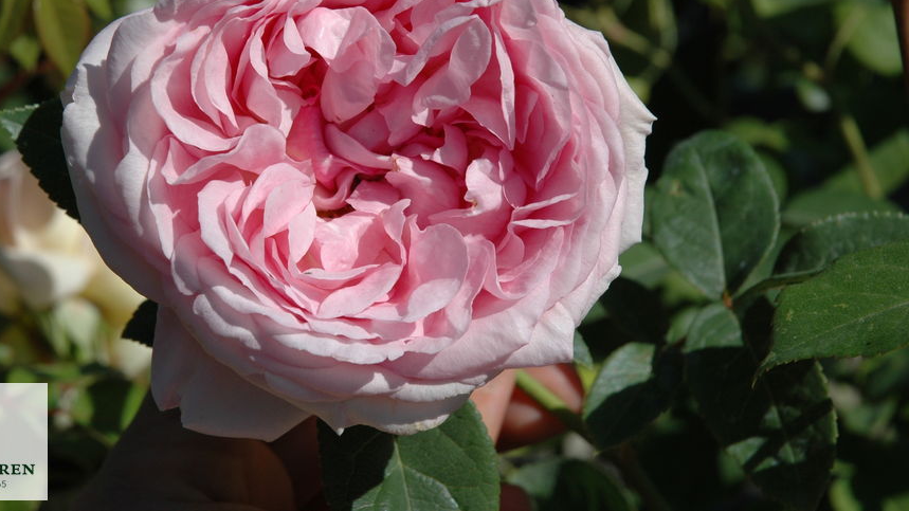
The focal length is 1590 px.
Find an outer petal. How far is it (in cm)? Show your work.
Pixel: (98, 164)
Edge pixels: (82, 54), (142, 294)
Apparent span = √((142 − 82)² + (294 − 54)²) = 247 px
Real span ≈ 4.4 cm
Distance from the camera = focal length × real span / apparent span = 1590 × 4.4 / 247 = 28.3 cm
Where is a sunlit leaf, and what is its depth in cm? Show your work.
Pixel: (715, 211)
Edge pixels: (711, 131), (717, 297)
Apparent span = √((717 − 711)² + (297 − 131)²) = 166 px
Real span ≈ 3.6 cm
Distance from the camera = focal length × real span / apparent span = 1590 × 3.6 / 166 = 34.5 cm
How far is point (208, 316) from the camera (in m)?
0.269
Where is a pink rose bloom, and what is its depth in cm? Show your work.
Pixel: (353, 159)
Edge pixels: (106, 254), (613, 64)
Apparent span = √((613 − 106)² + (254 − 64)²) = 541 px
Real span ≈ 9.6 cm
Distance from the camera = focal length × real span / apparent span = 1590 × 9.6 / 541 = 28.2 cm
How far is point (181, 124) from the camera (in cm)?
27.9
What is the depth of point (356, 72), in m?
0.292
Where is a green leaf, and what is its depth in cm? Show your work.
Pixel: (762, 411)
Edge pixels: (694, 320), (822, 493)
Apparent span = √((822 − 694)² + (493 − 320)²) = 215 px
Real span ≈ 4.2 cm
Distance from the camera = focal length × real span / apparent span = 1590 × 4.2 / 215 = 31.1 cm
